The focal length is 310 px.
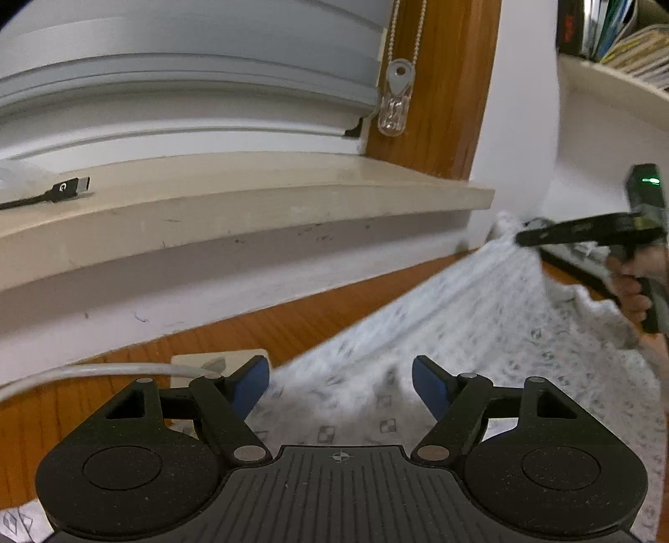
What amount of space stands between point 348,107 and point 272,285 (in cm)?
21.0

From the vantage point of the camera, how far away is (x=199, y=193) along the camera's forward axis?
13.5cm

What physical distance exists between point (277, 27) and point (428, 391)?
293mm

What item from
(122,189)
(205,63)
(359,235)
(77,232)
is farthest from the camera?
(359,235)

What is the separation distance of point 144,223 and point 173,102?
0.149 meters

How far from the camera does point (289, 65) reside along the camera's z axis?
0.229 m

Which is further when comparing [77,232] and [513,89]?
[513,89]

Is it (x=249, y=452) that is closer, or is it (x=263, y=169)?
(x=249, y=452)

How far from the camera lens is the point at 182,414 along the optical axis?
0.081 metres

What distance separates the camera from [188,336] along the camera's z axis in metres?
0.202

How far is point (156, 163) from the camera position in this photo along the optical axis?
0.618 feet

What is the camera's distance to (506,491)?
4.5 cm

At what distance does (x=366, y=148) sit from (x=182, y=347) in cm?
30.0

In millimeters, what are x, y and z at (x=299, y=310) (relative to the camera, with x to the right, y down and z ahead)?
(-34, 22, 256)

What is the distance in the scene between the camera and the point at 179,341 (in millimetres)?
196

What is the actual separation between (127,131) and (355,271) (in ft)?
0.808

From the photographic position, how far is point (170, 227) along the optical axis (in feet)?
0.428

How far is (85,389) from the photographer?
0.137 m

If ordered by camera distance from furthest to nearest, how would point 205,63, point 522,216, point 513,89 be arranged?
point 522,216 → point 513,89 → point 205,63

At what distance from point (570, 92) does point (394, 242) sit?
751 millimetres

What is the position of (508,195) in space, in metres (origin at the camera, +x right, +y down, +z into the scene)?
(0.304, -0.160, 0.496)

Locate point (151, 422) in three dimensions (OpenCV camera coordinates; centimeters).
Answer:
(-4.9, 3.6, 6.4)

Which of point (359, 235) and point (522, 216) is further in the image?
point (522, 216)
